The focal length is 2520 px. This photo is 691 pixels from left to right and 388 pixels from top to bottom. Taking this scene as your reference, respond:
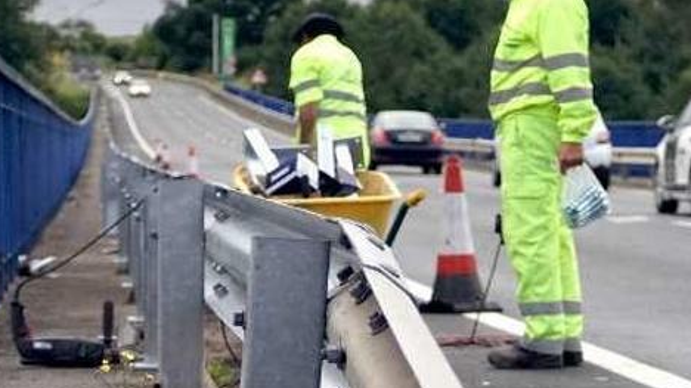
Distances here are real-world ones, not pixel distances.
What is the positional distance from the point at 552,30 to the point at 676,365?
1.62 m

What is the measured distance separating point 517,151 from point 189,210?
2.63 metres

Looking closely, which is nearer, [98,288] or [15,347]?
[15,347]

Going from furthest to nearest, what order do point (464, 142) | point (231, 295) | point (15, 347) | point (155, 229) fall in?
point (464, 142), point (15, 347), point (155, 229), point (231, 295)

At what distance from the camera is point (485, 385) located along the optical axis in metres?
10.6

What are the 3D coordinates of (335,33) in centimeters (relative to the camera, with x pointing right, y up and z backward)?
(-6, 104, -1626)

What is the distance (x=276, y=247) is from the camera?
15.8 feet

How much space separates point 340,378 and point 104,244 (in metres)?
20.1

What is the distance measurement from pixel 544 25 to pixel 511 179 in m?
0.70

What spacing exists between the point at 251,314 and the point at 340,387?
25 cm

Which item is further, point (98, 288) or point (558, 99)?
point (98, 288)

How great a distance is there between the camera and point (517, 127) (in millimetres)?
11289

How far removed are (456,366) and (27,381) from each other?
1.97m

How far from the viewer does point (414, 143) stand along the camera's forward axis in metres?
53.9

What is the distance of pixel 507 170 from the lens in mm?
11308

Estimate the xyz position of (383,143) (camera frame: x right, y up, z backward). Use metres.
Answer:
(0.80, 1.07, -53.65)

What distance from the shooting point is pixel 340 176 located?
12584 mm

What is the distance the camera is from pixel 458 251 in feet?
48.1

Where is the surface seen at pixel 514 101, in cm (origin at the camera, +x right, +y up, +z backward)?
(75, 42, -1129)

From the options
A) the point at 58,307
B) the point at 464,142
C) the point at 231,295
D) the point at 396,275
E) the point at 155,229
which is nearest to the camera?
the point at 396,275

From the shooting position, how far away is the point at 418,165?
54777mm

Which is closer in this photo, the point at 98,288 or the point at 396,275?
the point at 396,275

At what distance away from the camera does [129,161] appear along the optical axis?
1870cm
